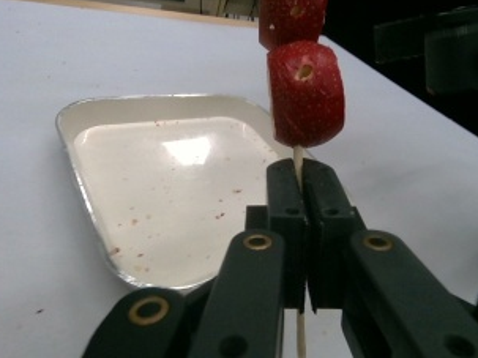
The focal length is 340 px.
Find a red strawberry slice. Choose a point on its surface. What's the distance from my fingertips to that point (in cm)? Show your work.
Where the fingertips would meet: at (291, 191), depth ≈ 11.4 cm
Red strawberry slice: at (302, 65), depth ≈ 8.9 cm
Ahead = object depth − fingertip depth = 8.9 − 11.4 = -2.5 cm
Right of the fingertips ≈ 0.1 cm
Down from the fingertips ≈ -3.4 cm
Straight-line distance = √(ahead² + right² + down²) = √((-2.5)² + 0.1² + (-3.4)²) = 4.2 cm
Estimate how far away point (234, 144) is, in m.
0.258
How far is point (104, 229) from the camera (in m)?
0.163
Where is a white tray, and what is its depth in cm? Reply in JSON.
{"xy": [172, 153], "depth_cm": 22.7}
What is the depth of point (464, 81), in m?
0.133
